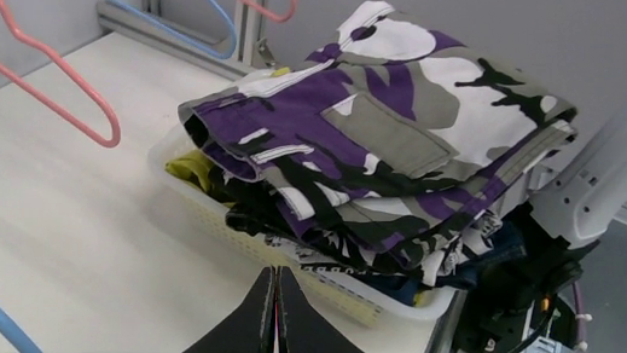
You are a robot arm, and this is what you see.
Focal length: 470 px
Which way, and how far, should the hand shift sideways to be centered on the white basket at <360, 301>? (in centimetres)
8.4cm right.
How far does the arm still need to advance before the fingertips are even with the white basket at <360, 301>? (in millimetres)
Roughly 157mm.
